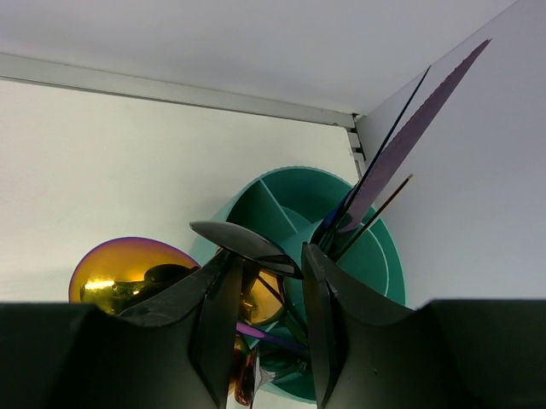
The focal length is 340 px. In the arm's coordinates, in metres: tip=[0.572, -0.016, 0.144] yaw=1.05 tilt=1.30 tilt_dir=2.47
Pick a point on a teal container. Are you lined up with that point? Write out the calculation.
Teal container: pixel (277, 209)
Where the gripper would land if it went straight down: (186, 291)
Error right in the image ~ 0.026 m
Error up in the image ~ 0.039 m
Image right, in the arm's axes = (cos(yaw), sin(yaw)) = (cos(1.05), sin(1.05)) = (0.498, 0.867)
Image up, in the arm's axes = (-sin(yaw), cos(yaw)) = (-0.867, 0.498)
Move = error right * image right + error up * image up = 0.026 * (0.498, 0.867) + 0.039 * (-0.867, 0.498) = (-0.021, 0.042) m
Goal = tip + move = (0.572, -0.016) + (-0.021, 0.042) = (0.551, 0.026) m
Distance to move = sqrt((-0.021)**2 + 0.042**2) = 0.047 m
Lined up (within 0.02 m)? 0.047 >= 0.02, so no
